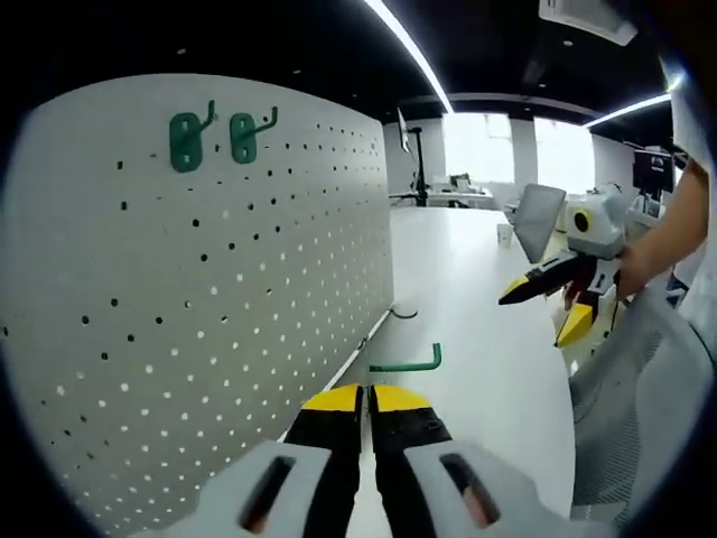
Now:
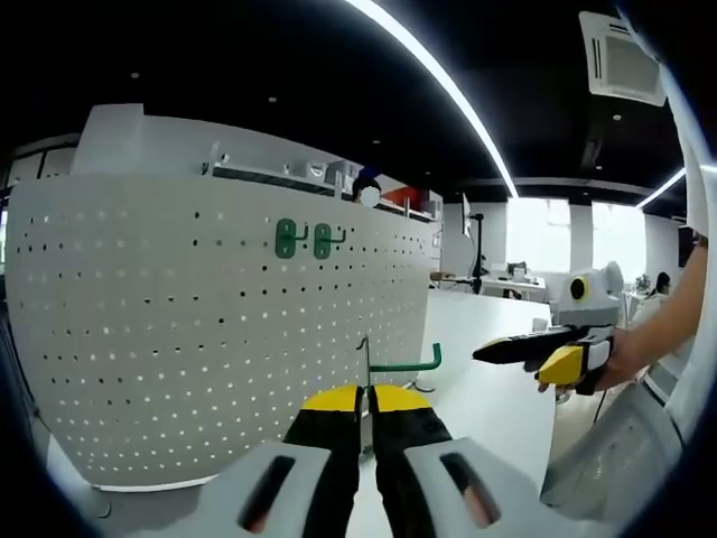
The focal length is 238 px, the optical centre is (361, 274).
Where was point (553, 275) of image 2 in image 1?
[497, 184]
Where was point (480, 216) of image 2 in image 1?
[417, 130]
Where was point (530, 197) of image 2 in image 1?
[467, 112]
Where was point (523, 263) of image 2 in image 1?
[466, 175]
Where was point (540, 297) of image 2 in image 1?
[488, 205]
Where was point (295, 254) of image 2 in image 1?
[203, 163]
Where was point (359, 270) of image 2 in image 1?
[299, 175]
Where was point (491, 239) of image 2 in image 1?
[429, 152]
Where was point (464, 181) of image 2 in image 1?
[395, 101]
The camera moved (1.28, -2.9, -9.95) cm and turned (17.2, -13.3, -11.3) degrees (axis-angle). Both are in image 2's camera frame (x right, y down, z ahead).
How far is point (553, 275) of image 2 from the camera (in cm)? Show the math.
In image 1: (497, 184)
Lens distortion: too large to triangulate
Estimated depth ≈ 394.9 cm
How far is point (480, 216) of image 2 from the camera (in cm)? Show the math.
In image 1: (417, 130)
Lens distortion: too large to triangulate
Estimated depth ≈ 202.1 cm
